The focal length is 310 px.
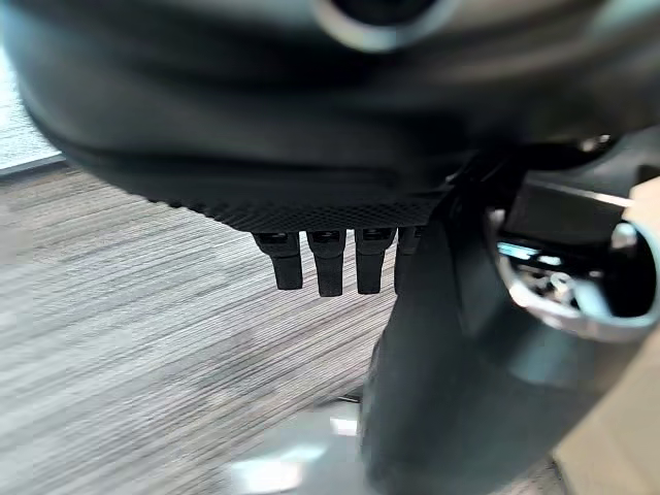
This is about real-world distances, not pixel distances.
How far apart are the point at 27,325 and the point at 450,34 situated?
2.356 ft

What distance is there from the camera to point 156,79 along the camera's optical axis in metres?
0.047

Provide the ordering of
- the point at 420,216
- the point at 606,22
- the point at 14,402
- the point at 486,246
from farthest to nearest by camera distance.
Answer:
the point at 14,402, the point at 420,216, the point at 486,246, the point at 606,22

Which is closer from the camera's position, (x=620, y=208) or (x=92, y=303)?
(x=620, y=208)

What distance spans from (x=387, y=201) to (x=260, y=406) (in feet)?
1.918

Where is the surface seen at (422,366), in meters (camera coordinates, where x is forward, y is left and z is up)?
(0.077, -0.019, -0.026)

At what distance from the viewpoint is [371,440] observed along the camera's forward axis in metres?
0.100

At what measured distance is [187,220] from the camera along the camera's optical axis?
573 mm

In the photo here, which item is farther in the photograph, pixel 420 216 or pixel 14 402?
pixel 14 402

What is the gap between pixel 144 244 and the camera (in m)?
0.554

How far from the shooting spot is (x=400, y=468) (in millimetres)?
89

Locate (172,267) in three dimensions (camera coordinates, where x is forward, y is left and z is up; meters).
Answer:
(0.559, 0.309, -0.014)

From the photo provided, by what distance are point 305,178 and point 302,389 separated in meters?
0.583

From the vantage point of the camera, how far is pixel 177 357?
0.543m

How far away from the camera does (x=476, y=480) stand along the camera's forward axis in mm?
74

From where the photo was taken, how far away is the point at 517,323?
5.8 centimetres

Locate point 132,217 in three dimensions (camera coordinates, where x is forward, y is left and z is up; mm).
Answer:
(555, 377, 75)

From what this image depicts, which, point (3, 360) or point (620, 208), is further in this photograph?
point (3, 360)

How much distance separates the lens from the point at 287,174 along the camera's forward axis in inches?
2.53

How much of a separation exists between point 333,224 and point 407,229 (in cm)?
3.6

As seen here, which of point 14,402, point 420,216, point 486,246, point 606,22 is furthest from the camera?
point 14,402

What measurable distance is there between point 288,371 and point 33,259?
1.538ft

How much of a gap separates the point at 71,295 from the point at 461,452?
0.662 meters
